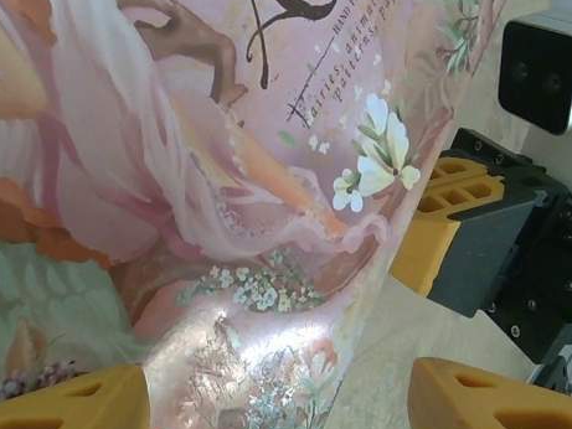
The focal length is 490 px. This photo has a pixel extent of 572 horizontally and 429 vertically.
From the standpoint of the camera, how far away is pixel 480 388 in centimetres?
7.8

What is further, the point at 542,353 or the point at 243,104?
the point at 542,353

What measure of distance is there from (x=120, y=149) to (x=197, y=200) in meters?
0.021

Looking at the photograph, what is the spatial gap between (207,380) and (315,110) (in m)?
0.072

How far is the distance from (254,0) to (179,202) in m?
0.051

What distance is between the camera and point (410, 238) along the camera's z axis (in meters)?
0.191

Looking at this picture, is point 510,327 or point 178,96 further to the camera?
point 510,327

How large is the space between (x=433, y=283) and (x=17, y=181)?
157 mm

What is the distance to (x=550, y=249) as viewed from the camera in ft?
0.675

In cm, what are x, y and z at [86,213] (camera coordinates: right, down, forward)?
(-3.9, 0.0, 9.4)

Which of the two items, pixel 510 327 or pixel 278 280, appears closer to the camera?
pixel 278 280

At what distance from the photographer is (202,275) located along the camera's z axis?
0.112m

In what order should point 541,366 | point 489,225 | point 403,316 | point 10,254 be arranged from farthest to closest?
point 541,366 > point 403,316 > point 489,225 > point 10,254

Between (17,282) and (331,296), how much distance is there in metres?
0.079

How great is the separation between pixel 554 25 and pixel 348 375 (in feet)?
0.667

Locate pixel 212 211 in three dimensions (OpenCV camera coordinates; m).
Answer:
(-0.017, -0.001, 0.113)

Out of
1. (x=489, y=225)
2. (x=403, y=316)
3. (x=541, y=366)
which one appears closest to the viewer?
(x=489, y=225)

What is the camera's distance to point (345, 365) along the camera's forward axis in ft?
0.461

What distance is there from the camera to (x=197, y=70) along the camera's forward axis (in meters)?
0.108

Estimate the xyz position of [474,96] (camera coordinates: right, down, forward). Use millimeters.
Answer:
(156, -98, 403)

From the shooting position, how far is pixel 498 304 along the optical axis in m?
0.224

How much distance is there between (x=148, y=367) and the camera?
0.102m

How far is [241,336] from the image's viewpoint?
0.386 ft
